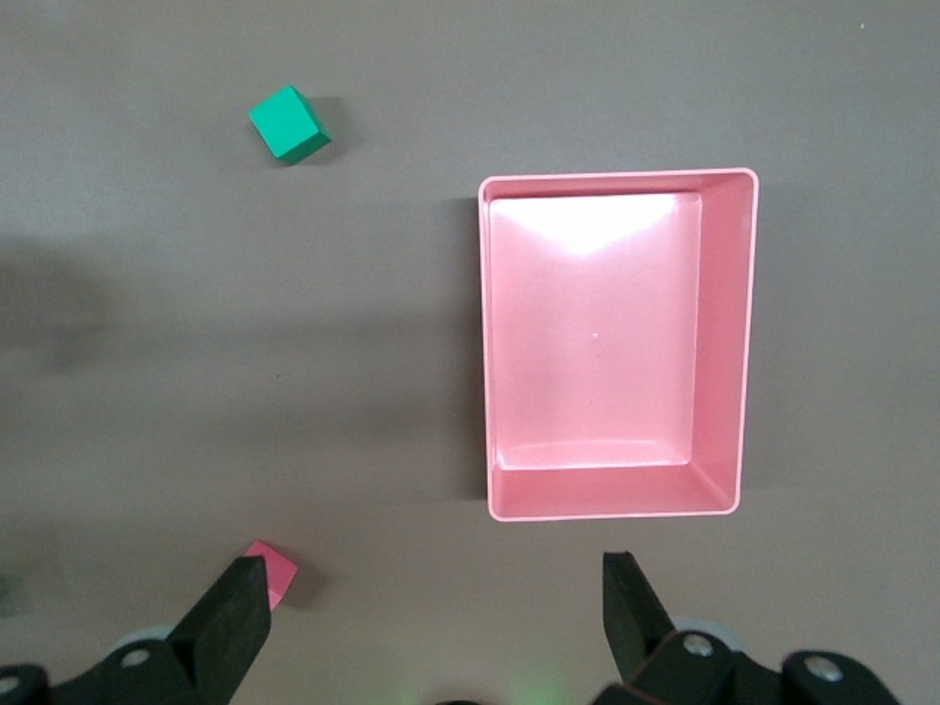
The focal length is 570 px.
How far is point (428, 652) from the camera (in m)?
0.70
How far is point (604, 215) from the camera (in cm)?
58.6
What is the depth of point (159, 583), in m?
0.68
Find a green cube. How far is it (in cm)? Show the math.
Pixel: (291, 131)
Opposite edges: (265, 141), (313, 111)
Apparent span = √((313 - 265)² + (141 - 111)²) = 57 px
Actual span ≈ 5.4 cm
Depth = focal length × actual span / apparent span = 570 × 5.4 / 57 = 54.0 cm
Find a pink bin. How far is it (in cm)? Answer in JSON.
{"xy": [619, 275], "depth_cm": 59.9}
